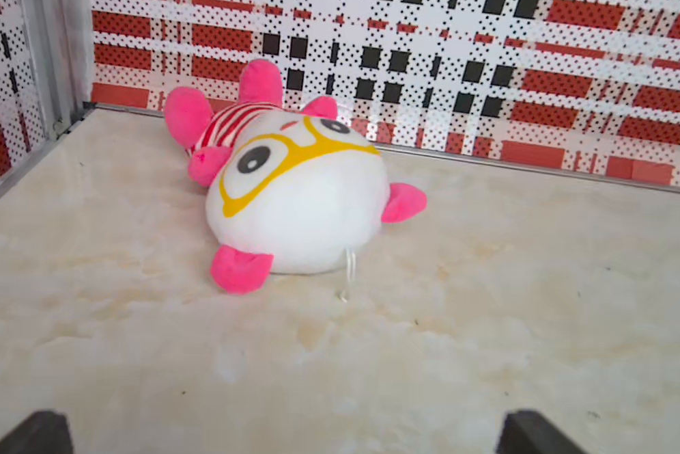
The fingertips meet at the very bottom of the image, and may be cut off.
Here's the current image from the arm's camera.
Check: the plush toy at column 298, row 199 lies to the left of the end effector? no
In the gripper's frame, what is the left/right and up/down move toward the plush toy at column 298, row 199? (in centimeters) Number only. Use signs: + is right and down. 1.2, 4.4
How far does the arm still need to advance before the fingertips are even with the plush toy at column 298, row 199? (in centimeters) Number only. 17.3
